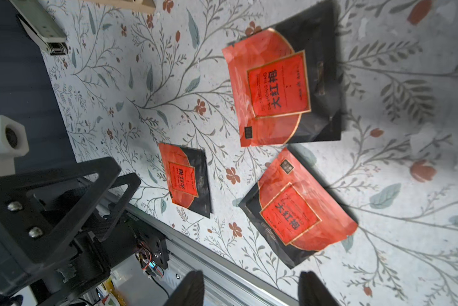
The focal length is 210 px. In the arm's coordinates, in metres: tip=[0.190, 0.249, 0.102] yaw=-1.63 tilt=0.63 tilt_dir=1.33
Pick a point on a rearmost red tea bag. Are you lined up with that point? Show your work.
Rearmost red tea bag: at (280, 87)
Where the gripper would land if it went straight down: (322, 196)
Gap right in the image ≈ -0.039 m
Gap up in the image ≈ 0.074 m
Image right, in the arm's axes = (cos(yaw), sin(yaw)) = (cos(-1.63), sin(-1.63)) = (-0.059, -0.998)
Image up, in the arm's axes = (-sin(yaw), cos(yaw)) = (0.998, -0.059)
Move = gap right * image right + gap up * image up = -0.039 * (-0.059, -0.998) + 0.074 * (0.998, -0.059) = (0.076, 0.035) m
New position = tip + move = (0.190, 0.249) + (0.076, 0.035) = (0.266, 0.284) m
Distance to move = sqrt(0.076^2 + 0.035^2) = 0.084 m
Lined up (within 0.02 m)? 0.084 >= 0.02, so no
